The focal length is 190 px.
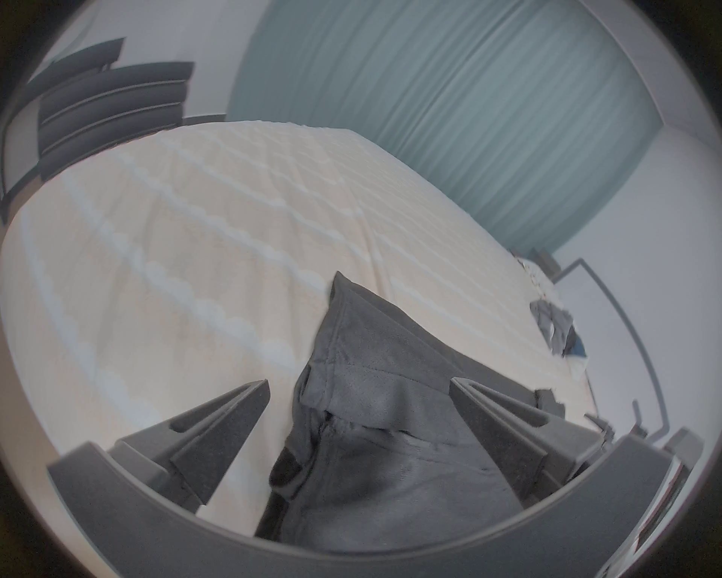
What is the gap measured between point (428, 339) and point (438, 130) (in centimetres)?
152.8

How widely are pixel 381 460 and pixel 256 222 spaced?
0.239 metres

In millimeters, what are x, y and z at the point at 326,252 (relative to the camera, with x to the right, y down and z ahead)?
(-37, -40, 209)

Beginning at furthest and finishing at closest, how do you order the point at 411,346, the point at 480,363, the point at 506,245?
the point at 506,245 → the point at 480,363 → the point at 411,346

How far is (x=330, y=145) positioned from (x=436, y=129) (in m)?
1.074

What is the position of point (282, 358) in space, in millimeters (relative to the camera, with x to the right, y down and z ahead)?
(-53, 47, 124)

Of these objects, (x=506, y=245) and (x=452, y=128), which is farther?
(x=506, y=245)

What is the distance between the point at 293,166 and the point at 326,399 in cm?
35.9

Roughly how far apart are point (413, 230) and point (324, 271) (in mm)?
260

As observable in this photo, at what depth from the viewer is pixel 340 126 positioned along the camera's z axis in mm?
1210

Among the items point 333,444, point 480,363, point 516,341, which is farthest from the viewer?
point 516,341

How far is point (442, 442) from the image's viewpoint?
0.135m

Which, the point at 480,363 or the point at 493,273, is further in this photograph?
the point at 493,273

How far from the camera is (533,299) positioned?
2.421 feet

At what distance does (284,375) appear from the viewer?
4.65 inches

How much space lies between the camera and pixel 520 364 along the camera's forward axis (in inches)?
11.80

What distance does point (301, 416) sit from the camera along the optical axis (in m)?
0.105

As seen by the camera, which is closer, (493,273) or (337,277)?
(337,277)

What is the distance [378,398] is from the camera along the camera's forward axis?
13.4cm

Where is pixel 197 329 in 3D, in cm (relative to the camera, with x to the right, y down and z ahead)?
(-10.6, 2.6, 10.4)

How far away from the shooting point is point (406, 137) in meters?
1.155

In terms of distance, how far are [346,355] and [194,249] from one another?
6.11 inches

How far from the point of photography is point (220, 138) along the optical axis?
9.67 inches
